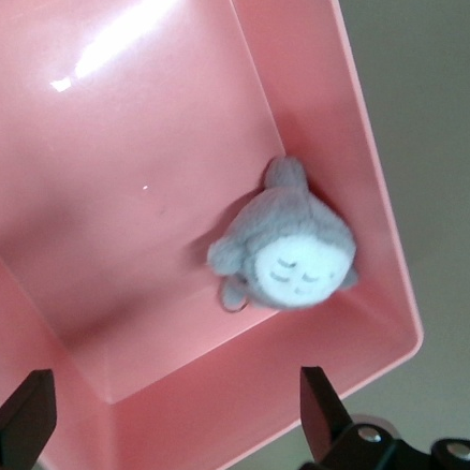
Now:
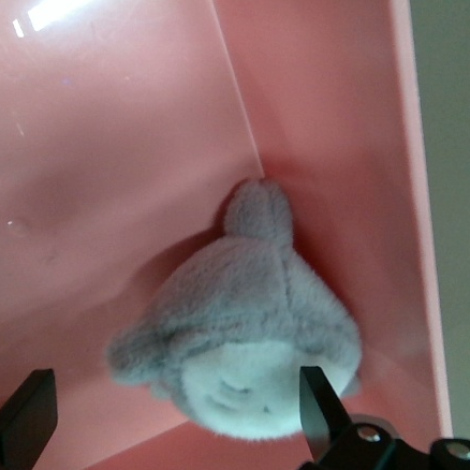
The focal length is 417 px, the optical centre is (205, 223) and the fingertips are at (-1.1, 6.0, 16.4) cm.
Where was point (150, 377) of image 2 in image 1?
[235, 268]
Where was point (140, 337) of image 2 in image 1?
[228, 245]
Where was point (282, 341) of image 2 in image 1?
[310, 235]
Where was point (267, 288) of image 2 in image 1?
[299, 207]
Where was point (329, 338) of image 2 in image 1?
[336, 234]
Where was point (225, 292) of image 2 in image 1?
[276, 210]
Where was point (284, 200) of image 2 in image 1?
[300, 165]
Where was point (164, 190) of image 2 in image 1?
[227, 165]
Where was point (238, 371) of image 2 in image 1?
[288, 252]
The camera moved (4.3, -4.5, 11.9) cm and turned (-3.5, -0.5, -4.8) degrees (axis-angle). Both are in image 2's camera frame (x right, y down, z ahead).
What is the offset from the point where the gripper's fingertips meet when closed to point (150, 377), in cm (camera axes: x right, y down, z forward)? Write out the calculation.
Match in image 1: (235, 268)
Lens distortion: small
With the camera's turn undone = (235, 268) rotated by (3.5, 0.5, 4.8) degrees = (236, 245)
Shift in y = 245 - 377 = -132 px
Pixels from centre = 245 - 223 = 22 px
Depth = (focal length * move down - pixels from centre * move ahead) / shift = (417 * (-4.5) - 22 * 11.9) / (-132) = (-1876.5 - 261.8) / (-132) = -2138.3 / (-132) = 16.2 cm
Right of the camera = (x - centre x) * depth / focal length = (150 - 205) * 16.2 / 417 = -2.1 cm
Down from the camera = (y - centre y) * depth / focal length = (377 - 223) * 16.2 / 417 = 6.0 cm
From the fingertips = (right, down, depth) - fingertips = (-2.1, 6.0, 16.2) - (-1.1, 6.0, 16.4) = (-1.0, 0.0, -0.2) cm
Between the fingers? yes
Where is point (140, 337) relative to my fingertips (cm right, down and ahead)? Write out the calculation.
Match in image 1: (228, 245)
Lens distortion: small
With the camera's turn undone = (228, 245) rotated by (3.5, 0.5, 4.8) degrees = (231, 222)
Shift in y = 222 - 337 = -115 px
Pixels from centre = 222 - 223 = -1 px
Depth = (focal length * move down - pixels from centre * move ahead) / shift = (417 * (-4.5) - (-1) * 11.9) / (-115) = (-1876.5 - (-11.9)) / (-115) = -1864.6 / (-115) = 16.2 cm
Right of the camera = (x - centre x) * depth / focal length = (140 - 205) * 16.2 / 417 = -2.5 cm
Down from the camera = (y - centre y) * depth / focal length = (337 - 223) * 16.2 / 417 = 4.4 cm
From the fingertips = (right, down, depth) - fingertips = (-2.5, 4.4, 16.2) - (-1.1, 6.0, 16.4) = (-1.4, -1.6, -0.2) cm
Between the fingers? maybe
